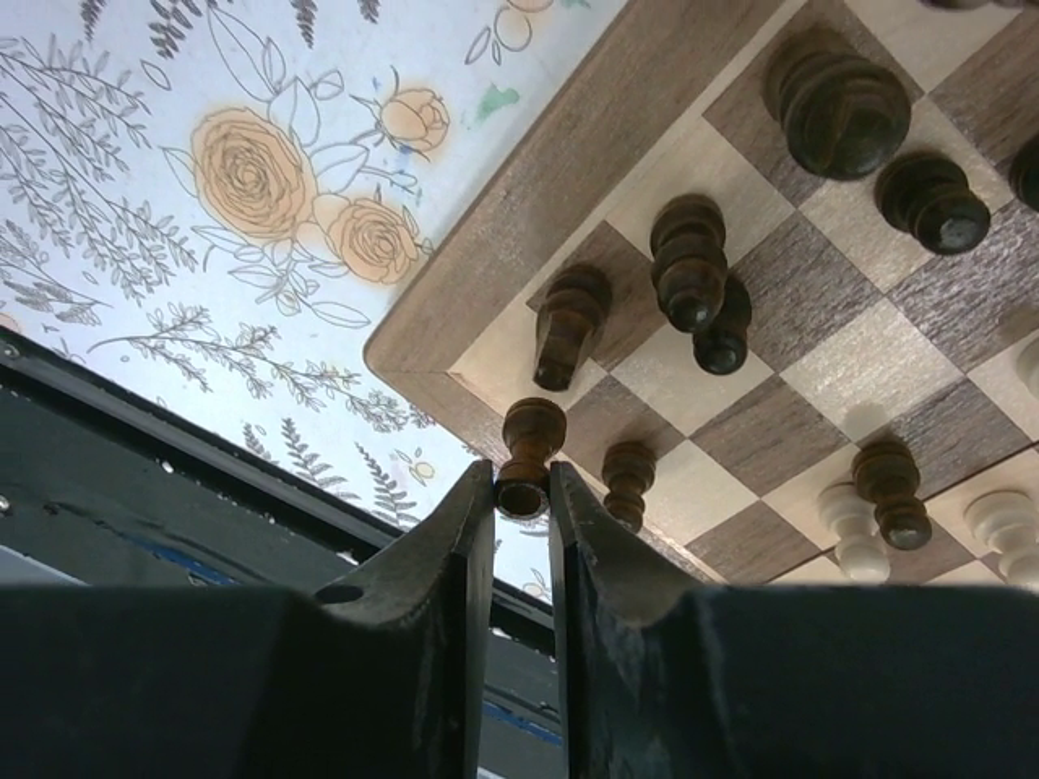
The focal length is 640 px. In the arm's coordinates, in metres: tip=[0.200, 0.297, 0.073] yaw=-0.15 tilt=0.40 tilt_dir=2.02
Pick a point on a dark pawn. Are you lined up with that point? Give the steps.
Dark pawn: at (531, 443)
Spot straight below the gripper: (518, 479)
Error right in the picture ≈ 0.001 m
Error up in the picture ≈ 0.002 m
Picture right, in the arm's axes = (cos(yaw), sin(yaw)) = (cos(-0.15), sin(-0.15)) = (0.989, -0.149)
Picture up, in the arm's axes = (-sin(yaw), cos(yaw)) = (0.149, 0.989)
Move = error right · picture right + error up · picture up = 0.001 · (0.989, -0.149) + 0.002 · (0.149, 0.989) = (0.001, 0.002) m
Goal = tip + move = (0.200, 0.297) + (0.001, 0.002) = (0.201, 0.299) m
Distance to move = √(0.001² + 0.002²) = 0.002 m
Lined up (within 0.02 m)? 0.002 < 0.02, so yes
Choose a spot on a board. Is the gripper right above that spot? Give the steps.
Board: at (536, 213)
Spot straight below the gripper: (518, 479)
Error right in the picture ≈ -0.004 m
Error up in the picture ≈ 0.052 m
Picture right, in the arm's axes = (cos(yaw), sin(yaw)) = (cos(-0.15), sin(-0.15)) = (0.989, -0.149)
Picture up, in the arm's axes = (-sin(yaw), cos(yaw)) = (0.149, 0.989)
Move = error right · picture right + error up · picture up = -0.004 · (0.989, -0.149) + 0.052 · (0.149, 0.989) = (0.004, 0.052) m
Goal = tip + move = (0.200, 0.297) + (0.004, 0.052) = (0.204, 0.349) m
Distance to move = √(0.004² + 0.052²) = 0.052 m
Lined up (within 0.02 m)? 0.052 ≥ 0.02, so no
